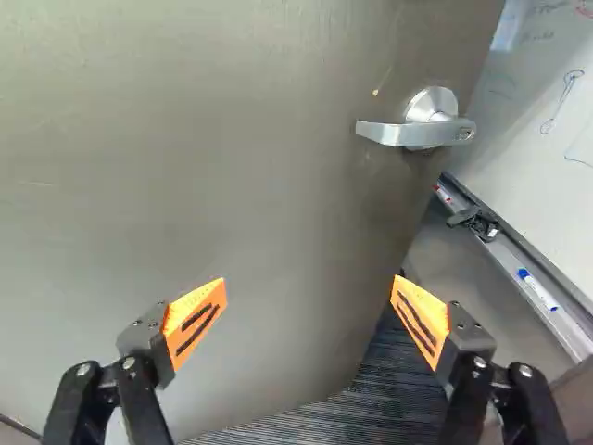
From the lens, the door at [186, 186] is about 28 cm away.
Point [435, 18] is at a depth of 25 cm.
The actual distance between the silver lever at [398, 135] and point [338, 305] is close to 40 cm.
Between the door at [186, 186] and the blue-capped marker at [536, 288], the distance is 76 cm.
